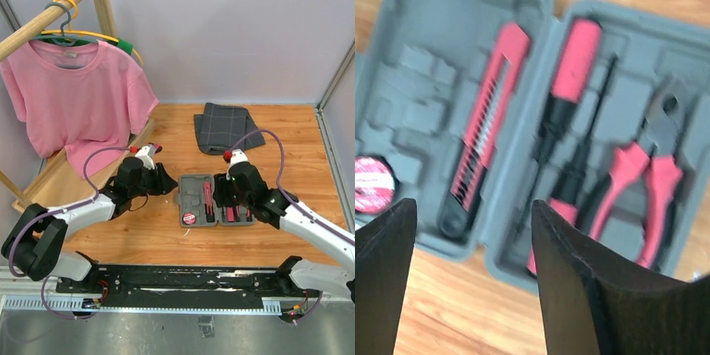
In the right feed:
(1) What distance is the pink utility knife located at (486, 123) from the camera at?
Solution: Roughly 25.5 cm.
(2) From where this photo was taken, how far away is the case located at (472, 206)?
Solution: The case located at (472, 206) sits about 25.6 cm away.
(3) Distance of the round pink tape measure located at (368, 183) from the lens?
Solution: Roughly 25.7 cm.
